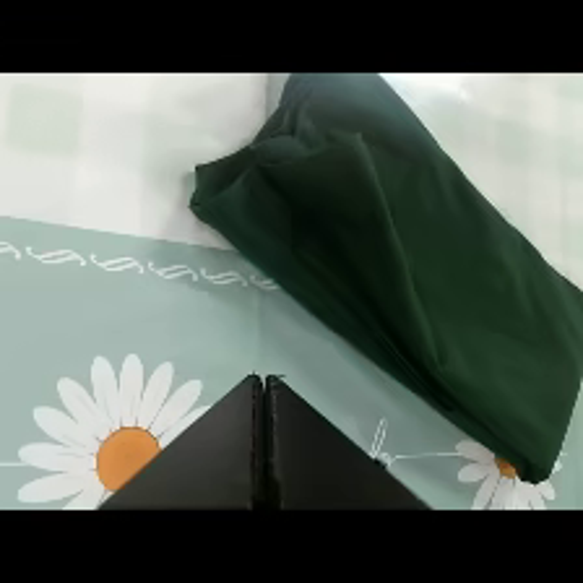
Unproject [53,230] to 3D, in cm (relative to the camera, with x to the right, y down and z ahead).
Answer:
(-12.1, -4.0, 34.6)

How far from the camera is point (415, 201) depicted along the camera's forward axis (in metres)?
0.460

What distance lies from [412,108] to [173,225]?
0.225 m

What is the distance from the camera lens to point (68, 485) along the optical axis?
335mm

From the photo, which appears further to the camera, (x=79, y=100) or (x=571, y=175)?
(x=571, y=175)

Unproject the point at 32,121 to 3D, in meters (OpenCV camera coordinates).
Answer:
(-0.133, -0.100, 0.347)

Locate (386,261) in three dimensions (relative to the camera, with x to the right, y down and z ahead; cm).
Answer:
(7.6, -2.7, 41.4)

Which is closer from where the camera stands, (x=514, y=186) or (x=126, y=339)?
(x=126, y=339)

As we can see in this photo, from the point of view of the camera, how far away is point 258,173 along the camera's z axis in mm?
400

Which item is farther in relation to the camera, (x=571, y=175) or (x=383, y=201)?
(x=571, y=175)

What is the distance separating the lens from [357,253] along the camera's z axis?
1.347 ft

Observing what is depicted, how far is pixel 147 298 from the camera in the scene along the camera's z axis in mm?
368

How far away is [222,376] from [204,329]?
0.031 m

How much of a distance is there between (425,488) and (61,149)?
332 millimetres

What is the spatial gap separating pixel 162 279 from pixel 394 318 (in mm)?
158

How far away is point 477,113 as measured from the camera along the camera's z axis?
52.0 centimetres

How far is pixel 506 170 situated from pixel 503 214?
0.131ft

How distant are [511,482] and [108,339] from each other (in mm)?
334

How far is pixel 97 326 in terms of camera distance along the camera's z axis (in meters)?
0.352

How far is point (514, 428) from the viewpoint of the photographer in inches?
18.08

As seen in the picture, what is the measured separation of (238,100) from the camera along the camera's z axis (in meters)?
0.412
